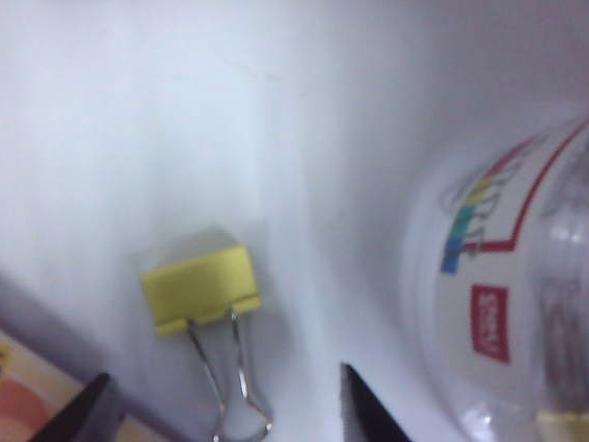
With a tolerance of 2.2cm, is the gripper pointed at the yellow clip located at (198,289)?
Yep

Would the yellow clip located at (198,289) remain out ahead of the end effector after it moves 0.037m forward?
Nope

